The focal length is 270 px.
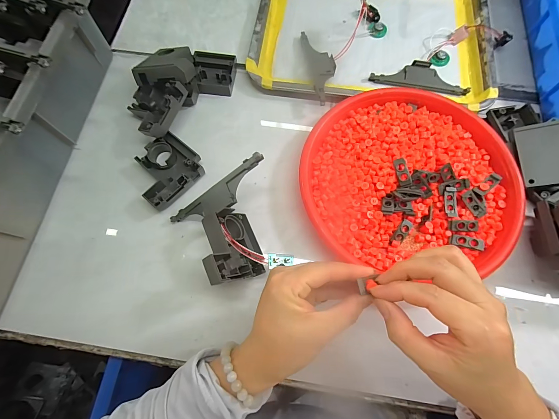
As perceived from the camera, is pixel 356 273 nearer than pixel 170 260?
Yes

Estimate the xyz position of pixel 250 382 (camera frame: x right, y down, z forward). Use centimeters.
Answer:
(-2.1, 12.9, 20.5)

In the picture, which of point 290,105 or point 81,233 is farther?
point 290,105

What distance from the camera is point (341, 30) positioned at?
43.1 centimetres

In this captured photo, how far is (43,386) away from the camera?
52.5cm

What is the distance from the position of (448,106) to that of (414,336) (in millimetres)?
311

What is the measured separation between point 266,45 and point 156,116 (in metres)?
0.21

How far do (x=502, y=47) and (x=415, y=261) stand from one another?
1.472ft

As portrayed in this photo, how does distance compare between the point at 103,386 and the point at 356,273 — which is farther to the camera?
the point at 103,386

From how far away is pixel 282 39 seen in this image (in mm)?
423

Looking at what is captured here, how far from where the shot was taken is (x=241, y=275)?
0.928 feet

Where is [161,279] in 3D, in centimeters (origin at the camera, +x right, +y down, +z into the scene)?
(-13.5, 8.1, 31.5)

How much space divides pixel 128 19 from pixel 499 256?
2.041 ft

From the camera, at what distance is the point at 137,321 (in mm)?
305

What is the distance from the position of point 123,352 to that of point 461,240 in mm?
400

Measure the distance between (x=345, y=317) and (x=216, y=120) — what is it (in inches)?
12.05

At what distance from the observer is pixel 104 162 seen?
35.9 centimetres

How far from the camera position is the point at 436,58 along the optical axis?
41.2cm

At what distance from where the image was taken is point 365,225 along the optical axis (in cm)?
31.7

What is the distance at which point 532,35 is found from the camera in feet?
1.37

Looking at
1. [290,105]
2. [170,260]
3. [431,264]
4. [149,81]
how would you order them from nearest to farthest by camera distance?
1. [431,264]
2. [170,260]
3. [149,81]
4. [290,105]

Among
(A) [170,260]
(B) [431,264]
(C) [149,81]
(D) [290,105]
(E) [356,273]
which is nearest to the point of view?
(B) [431,264]

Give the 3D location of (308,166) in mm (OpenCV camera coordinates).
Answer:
(35, -52, 330)
